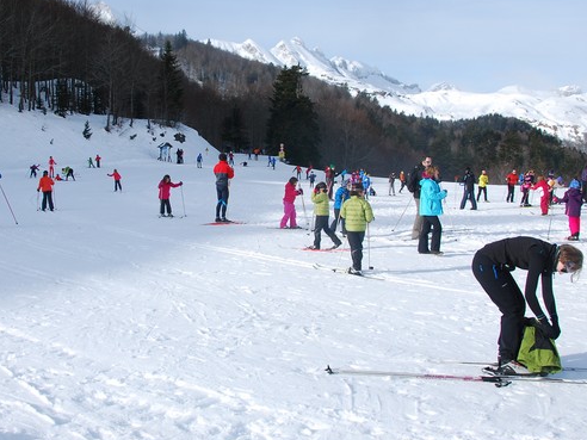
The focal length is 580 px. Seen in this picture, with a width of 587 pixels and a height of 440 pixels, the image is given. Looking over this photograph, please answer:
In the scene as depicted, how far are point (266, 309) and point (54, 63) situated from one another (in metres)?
54.5

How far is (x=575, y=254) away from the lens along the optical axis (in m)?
5.28

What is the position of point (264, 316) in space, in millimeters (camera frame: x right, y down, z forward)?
(-384, 1204, 7325)

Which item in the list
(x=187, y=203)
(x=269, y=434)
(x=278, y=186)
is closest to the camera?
(x=269, y=434)

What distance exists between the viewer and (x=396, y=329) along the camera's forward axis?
23.3 feet

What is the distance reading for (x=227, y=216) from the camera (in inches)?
765

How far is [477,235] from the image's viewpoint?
1615cm

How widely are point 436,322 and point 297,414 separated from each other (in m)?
3.49

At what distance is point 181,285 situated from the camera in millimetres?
8806

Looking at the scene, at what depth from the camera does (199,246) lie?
41.8 ft

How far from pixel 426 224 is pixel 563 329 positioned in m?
5.49

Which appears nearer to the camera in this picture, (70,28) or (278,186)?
(278,186)

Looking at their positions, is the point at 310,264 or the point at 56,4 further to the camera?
the point at 56,4

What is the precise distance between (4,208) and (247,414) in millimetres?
16546

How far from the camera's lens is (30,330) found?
6058mm

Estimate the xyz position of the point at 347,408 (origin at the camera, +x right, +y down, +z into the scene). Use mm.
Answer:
(408, 1472, 4718)

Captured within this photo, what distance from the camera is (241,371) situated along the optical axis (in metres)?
5.35

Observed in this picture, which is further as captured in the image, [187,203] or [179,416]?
[187,203]

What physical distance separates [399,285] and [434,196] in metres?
3.60

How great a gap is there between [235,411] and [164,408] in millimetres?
552

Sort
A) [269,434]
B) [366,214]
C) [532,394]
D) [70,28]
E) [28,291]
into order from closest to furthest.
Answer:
[269,434] < [532,394] < [28,291] < [366,214] < [70,28]

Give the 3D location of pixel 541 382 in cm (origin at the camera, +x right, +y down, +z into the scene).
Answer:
(220, 145, 562)

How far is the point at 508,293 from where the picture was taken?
5.67 metres
